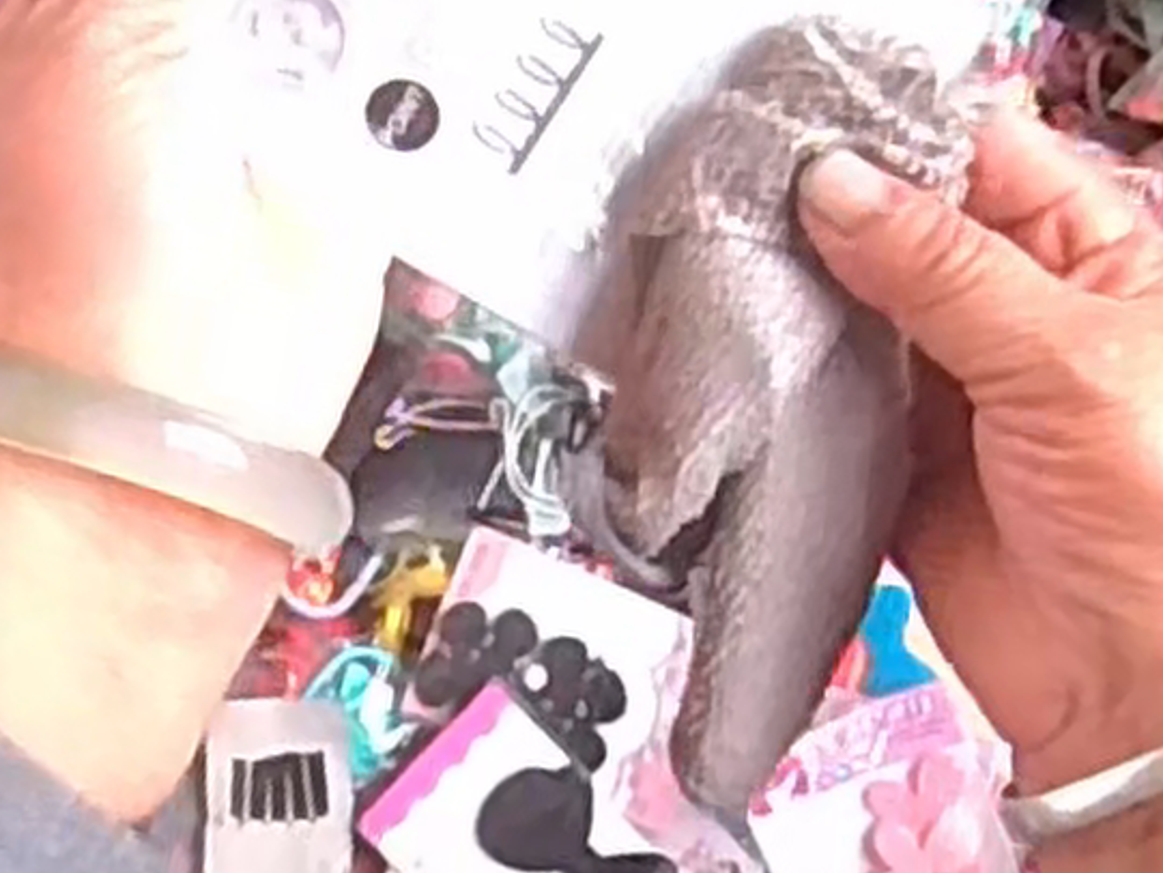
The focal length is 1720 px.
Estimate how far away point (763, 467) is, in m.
0.289
